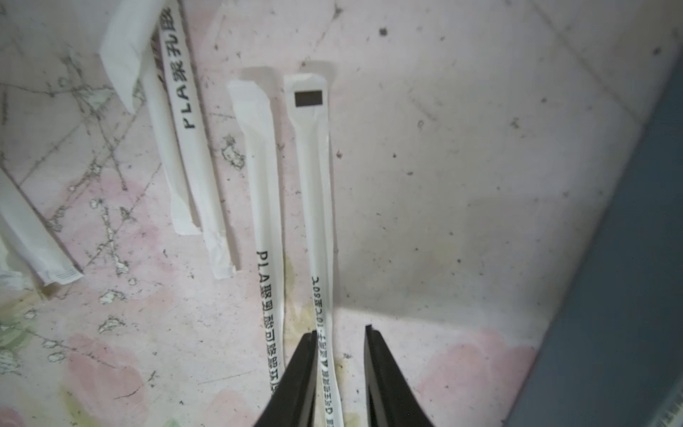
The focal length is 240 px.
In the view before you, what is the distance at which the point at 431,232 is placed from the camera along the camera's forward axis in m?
0.099

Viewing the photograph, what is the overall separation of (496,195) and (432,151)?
3.0 centimetres

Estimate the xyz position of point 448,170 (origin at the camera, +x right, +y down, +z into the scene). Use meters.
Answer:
(0.043, -0.014, 0.092)

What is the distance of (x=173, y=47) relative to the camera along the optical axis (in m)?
0.092

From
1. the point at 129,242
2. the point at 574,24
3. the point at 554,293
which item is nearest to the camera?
the point at 574,24

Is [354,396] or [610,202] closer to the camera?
[610,202]

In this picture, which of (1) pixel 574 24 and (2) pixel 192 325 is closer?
(1) pixel 574 24

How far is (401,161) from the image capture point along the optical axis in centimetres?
9.4

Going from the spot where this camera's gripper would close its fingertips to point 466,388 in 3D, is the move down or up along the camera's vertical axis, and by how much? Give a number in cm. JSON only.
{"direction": "down", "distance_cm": 3.0}

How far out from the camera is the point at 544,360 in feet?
0.334

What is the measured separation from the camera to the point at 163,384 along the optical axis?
0.145m

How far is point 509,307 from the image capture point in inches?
4.07

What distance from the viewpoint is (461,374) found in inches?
4.55

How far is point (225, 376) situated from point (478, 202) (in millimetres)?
156

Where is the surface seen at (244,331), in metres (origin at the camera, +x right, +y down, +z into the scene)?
(-0.049, 0.059, 0.126)

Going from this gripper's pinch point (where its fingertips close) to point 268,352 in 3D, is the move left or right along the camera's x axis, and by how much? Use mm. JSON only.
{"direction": "left", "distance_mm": 38}

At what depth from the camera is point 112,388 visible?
0.152 metres

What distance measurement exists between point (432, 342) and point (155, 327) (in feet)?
0.484

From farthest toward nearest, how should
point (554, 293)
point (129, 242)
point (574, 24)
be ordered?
1. point (129, 242)
2. point (554, 293)
3. point (574, 24)

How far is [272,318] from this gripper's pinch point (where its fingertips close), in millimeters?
43

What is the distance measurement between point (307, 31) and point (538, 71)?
0.264ft

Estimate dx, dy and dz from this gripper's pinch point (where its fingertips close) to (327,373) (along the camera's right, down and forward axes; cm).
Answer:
(-0.6, 2.9, 3.0)

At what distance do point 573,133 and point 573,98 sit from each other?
11mm

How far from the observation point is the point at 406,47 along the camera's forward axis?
8.4 cm

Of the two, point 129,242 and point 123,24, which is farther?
point 129,242

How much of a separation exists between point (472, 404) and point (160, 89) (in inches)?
7.71

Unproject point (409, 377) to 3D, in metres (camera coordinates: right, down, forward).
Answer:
(0.036, 0.078, 0.120)
